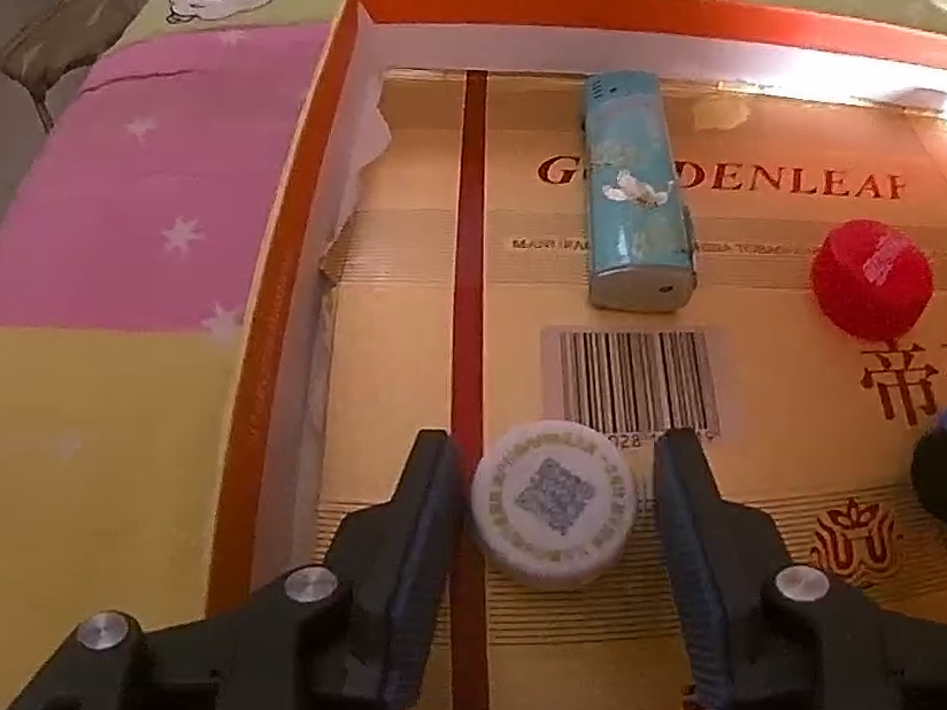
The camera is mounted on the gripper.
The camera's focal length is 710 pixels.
**Question:** Give me the width of the white cap located at [553, 488], please.
A. 3 mm
B. 6 mm
C. 27 mm
D. 13 mm
**Answer:** C

**Question:** Between the white cap located at [553, 488] and the cartoon-print cloth located at [54, 488], what's the distance?
A. 105 mm
B. 169 mm
C. 65 mm
D. 272 mm
**Answer:** A

